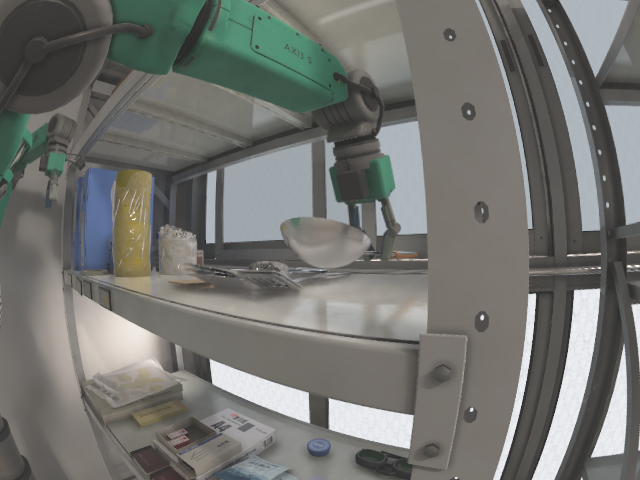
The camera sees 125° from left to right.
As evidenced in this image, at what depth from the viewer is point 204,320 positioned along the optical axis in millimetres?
276

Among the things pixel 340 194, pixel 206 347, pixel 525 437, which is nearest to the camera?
pixel 206 347

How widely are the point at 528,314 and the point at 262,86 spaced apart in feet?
2.566

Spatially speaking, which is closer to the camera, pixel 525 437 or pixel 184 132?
pixel 525 437

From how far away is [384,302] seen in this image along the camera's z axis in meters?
0.335

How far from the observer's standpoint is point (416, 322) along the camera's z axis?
23.3 centimetres

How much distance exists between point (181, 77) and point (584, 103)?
0.944 meters

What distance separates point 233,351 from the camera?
0.828 ft

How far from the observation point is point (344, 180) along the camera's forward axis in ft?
1.152

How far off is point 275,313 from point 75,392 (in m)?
1.293

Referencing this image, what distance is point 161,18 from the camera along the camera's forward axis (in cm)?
14.1

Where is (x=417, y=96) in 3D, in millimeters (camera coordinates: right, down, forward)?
(63, -92, 166)

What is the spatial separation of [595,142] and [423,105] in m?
0.654

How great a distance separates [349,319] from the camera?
25.8 centimetres

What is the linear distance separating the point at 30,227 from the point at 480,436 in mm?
1398

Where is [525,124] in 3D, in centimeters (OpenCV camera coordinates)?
(55.7, -31.3, 61.7)

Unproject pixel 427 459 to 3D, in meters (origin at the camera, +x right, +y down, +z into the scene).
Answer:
(0.073, 0.149, 0.151)

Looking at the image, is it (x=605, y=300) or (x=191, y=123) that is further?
(x=191, y=123)

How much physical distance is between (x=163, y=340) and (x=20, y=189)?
0.986 metres

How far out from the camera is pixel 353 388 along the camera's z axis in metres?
0.188

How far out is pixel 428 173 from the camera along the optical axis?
16.4 cm

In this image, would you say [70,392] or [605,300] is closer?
[605,300]

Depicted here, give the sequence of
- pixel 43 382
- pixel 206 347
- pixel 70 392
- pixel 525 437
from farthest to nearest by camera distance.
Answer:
pixel 70 392 > pixel 43 382 > pixel 525 437 > pixel 206 347
